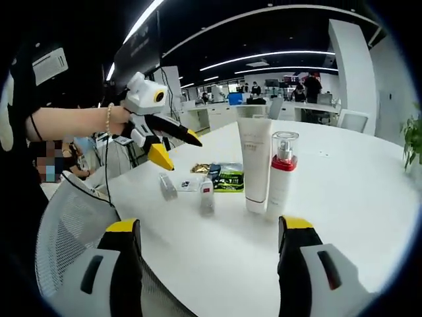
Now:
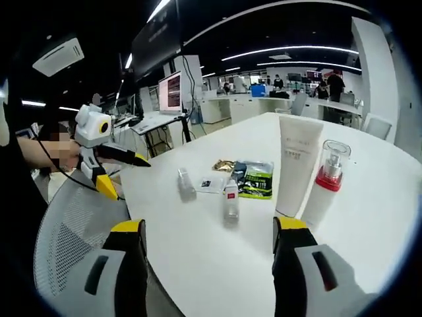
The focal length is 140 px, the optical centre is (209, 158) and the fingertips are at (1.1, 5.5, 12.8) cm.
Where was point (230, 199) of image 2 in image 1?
[206, 193]
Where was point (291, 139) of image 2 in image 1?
[247, 134]
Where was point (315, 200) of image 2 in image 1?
[274, 182]
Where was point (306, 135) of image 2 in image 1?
[259, 128]
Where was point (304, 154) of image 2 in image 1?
[259, 145]
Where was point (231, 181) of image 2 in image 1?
[206, 179]
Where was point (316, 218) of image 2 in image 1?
[279, 198]
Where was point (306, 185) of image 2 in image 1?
[266, 172]
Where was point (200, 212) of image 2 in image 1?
[181, 207]
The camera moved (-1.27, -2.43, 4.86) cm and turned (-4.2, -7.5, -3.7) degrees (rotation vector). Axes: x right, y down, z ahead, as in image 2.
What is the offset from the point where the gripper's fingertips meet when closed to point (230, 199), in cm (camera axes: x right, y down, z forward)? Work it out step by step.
Match in image 1: (206, 193)
Lens distortion: too large to triangulate
Depth ≈ 26.7 cm
Right of the camera ≈ 4.3 cm
Down from the camera ≈ 8.2 cm
From the fingertips = (right, down, depth) - fingertips = (4.3, 8.2, 26.7) - (1.1, 5.5, 12.8) = (3.2, 2.7, 13.9) cm
Between the fingers? no
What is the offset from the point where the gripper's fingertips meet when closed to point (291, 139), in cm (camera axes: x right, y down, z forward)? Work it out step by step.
Match in image 1: (247, 134)
Lens distortion: too large to triangulate
Depth ≈ 15.6 cm
Right of the camera ≈ 10.5 cm
Down from the camera ≈ -2.4 cm
From the fingertips = (right, down, depth) - fingertips = (10.5, -2.4, 15.6) - (1.1, 5.5, 12.8) = (9.4, -7.9, 2.8) cm
Between the fingers? no
